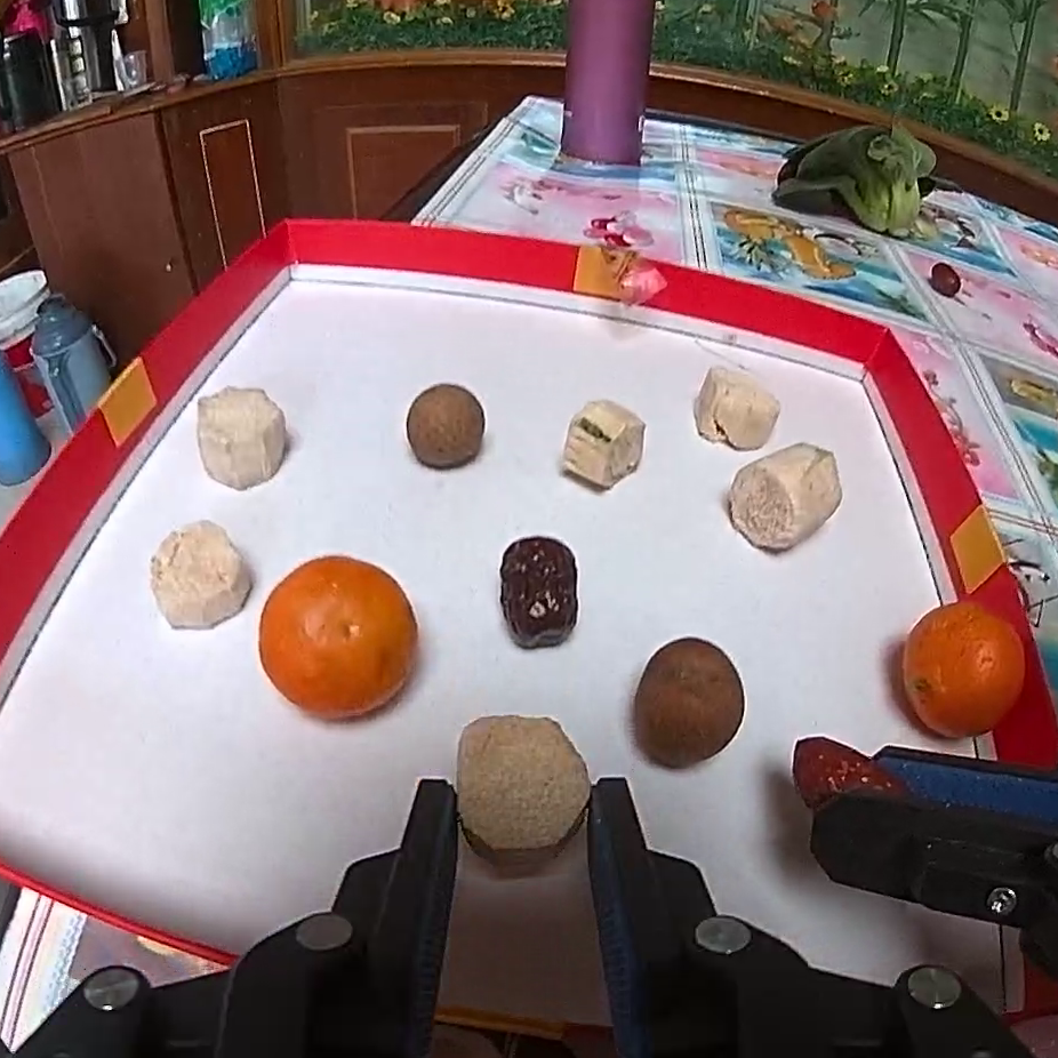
### Would it be a mistake to say the green vegetable seen at 870,169 is farther from the camera than the brown fruit seen at 692,700?
no

### Starting your eye at the brown fruit seen at 692,700 in the image and moving it to the orange seen at 337,633, does your gaze move right or left?
left

### A sideways reach starts at the brown fruit seen at 692,700 and ends at the green vegetable seen at 870,169. Which image direction is that, left or right?
right

### If the arms must not cross, with one working from the image's left and the other from its right, which object goes to the right arm, the purple flask seen at 610,133 or the orange seen at 337,633?
the purple flask

### To swap the green vegetable seen at 870,169 and the purple flask seen at 610,133, which way should someone at the camera slide the green vegetable seen at 870,169, left or right?
left

### Would a camera move just long enough to touch the purple flask seen at 610,133 be too short to touch the brown fruit seen at 692,700?
no

